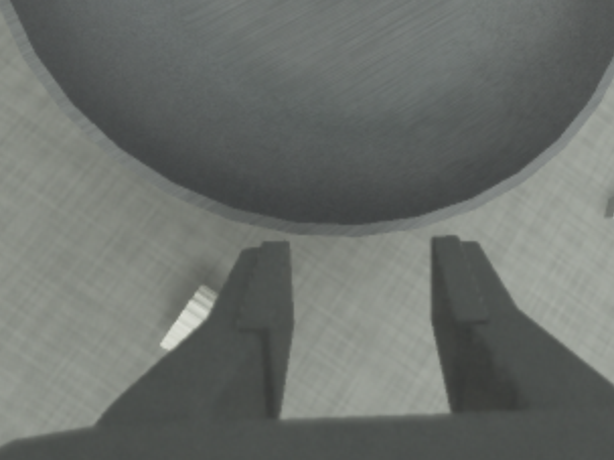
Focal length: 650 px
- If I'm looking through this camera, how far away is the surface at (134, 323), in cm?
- It's roughly 20.2 cm from the lens.
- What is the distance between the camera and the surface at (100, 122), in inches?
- Around 6.6 in.
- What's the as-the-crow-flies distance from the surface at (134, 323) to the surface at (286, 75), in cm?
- Roughly 8.6 cm.
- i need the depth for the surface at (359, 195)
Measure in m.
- It's roughly 0.183 m from the lens.
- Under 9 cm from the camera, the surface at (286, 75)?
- No.
